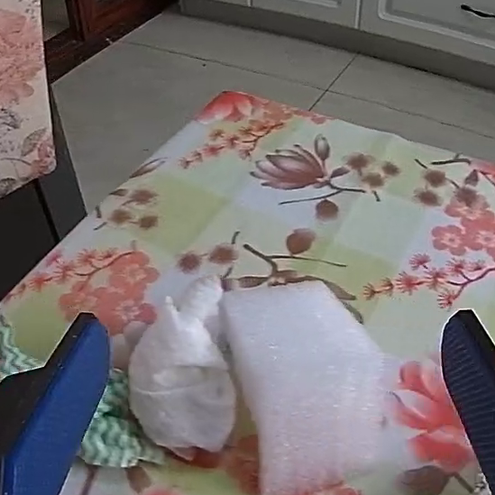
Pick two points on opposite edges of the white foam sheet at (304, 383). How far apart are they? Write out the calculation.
Physical span ≈ 5.7 cm
Edges: (244, 397), (388, 365)
Span in pixels = √((388 − 244)² + (397 − 365)²) = 148 px
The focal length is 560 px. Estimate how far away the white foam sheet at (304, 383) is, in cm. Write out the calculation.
Depth = focal length × physical span ÷ span in pixels = 560 × 5.7 ÷ 148 = 21.6 cm
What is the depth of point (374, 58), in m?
1.73
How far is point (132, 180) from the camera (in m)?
0.37
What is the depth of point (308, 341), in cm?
21.7
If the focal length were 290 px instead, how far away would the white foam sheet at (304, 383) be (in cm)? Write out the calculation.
Depth = focal length × physical span ÷ span in pixels = 290 × 5.7 ÷ 148 = 11.2 cm
